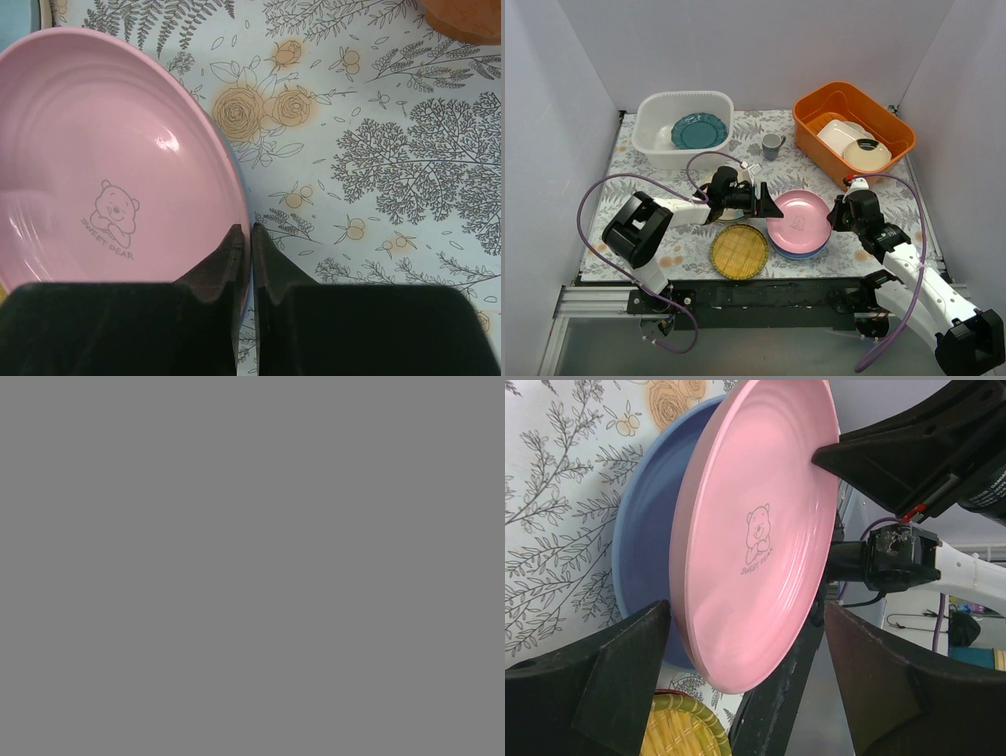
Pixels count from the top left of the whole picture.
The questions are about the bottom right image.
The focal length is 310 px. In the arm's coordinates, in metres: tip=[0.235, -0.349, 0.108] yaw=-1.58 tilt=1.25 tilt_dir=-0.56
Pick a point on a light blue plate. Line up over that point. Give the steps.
Light blue plate: at (646, 560)
Going straight down, the gripper lands at: (697, 606)
Error right in the image ≈ 0.002 m
Error up in the image ≈ 0.027 m
Image right, in the arm's axes = (cos(yaw), sin(yaw)) = (cos(-1.58), sin(-1.58)) = (-0.009, -1.000)
Image up, in the arm's axes = (-sin(yaw), cos(yaw)) = (1.000, -0.009)
Move = error right * image right + error up * image up = 0.002 * (-0.009, -1.000) + 0.027 * (1.000, -0.009) = (0.027, -0.002) m
New position = tip + move = (0.235, -0.349) + (0.027, -0.002) = (0.262, -0.351) m
Distance to move = sqrt(0.027^2 + (-0.002)^2) = 0.027 m
Lined up before the move (within 0.02 m)? 0.027 >= 0.02, so no
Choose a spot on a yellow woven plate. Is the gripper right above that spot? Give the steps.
Yellow woven plate: at (673, 732)
Going straight down, the gripper lands at: (697, 606)
Error right in the image ≈ 0.025 m (measured in the arm's xy plane; from this camera angle, the point appears left of the landing spot)
Error up in the image ≈ -0.088 m
Image right, in the arm's axes = (cos(yaw), sin(yaw)) = (cos(-1.58), sin(-1.58)) = (-0.009, -1.000)
Image up, in the arm's axes = (-sin(yaw), cos(yaw)) = (1.000, -0.009)
Move = error right * image right + error up * image up = 0.025 * (-0.009, -1.000) + (-0.088) * (1.000, -0.009) = (-0.088, -0.024) m
New position = tip + move = (0.235, -0.349) + (-0.088, -0.024) = (0.147, -0.373) m
Distance to move = sqrt((-0.088)^2 + (-0.024)^2) = 0.091 m
Lined up (within 0.02 m)? 0.091 >= 0.02, so no
